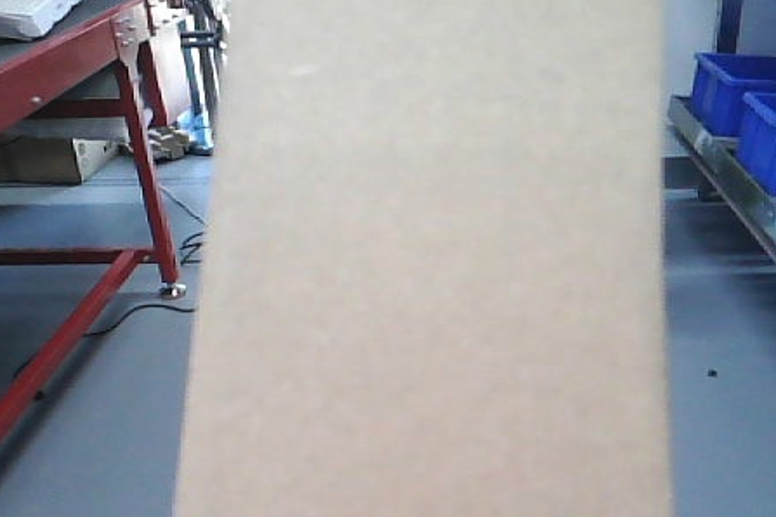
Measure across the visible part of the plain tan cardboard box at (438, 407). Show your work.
Real span ≈ 4.4 cm
Opposite edges: (186, 407), (665, 407)
Apparent span = 665 − 186 = 479 px
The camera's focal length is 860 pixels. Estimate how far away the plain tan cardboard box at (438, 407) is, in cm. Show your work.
Distance from the camera = focal length × real span ÷ apparent span = 860 × 4.4 ÷ 479 = 7.9 cm
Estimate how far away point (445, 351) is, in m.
0.079
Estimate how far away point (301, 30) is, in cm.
8.7
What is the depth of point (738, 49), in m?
2.748
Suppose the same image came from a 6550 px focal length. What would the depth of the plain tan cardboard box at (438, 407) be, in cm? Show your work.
Distance from the camera = focal length × real span ÷ apparent span = 6550 × 4.4 ÷ 479 = 60.2 cm
